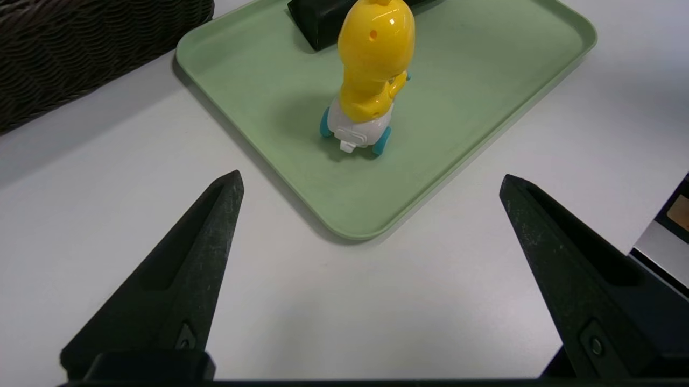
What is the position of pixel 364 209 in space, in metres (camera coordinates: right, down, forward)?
(0.016, 0.011, 0.277)

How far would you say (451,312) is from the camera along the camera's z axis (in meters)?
0.247

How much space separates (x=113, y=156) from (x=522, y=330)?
1.130 feet

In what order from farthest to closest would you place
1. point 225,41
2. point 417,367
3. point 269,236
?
point 225,41 → point 269,236 → point 417,367

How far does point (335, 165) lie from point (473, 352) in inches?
6.86

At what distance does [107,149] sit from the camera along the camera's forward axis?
285 mm

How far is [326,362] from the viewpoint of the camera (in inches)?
8.97

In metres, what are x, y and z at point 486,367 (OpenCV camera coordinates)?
(0.096, 0.116, 0.233)

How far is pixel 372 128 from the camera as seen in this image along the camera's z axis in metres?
0.269

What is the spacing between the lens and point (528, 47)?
372 mm

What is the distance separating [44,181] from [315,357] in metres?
0.250

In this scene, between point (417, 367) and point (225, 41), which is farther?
point (225, 41)

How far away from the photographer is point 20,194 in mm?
263

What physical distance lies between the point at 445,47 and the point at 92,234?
362 millimetres

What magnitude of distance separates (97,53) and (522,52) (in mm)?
404

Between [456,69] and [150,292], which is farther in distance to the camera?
[456,69]

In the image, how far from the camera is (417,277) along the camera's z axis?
0.257 m

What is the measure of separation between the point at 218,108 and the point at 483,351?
0.951 ft

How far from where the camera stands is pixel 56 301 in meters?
0.233

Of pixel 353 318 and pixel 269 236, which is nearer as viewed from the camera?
pixel 353 318

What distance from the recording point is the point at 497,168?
0.994 ft

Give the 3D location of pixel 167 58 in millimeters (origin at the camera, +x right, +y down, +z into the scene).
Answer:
(-171, -133, 333)

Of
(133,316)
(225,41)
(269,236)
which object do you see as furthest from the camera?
(225,41)
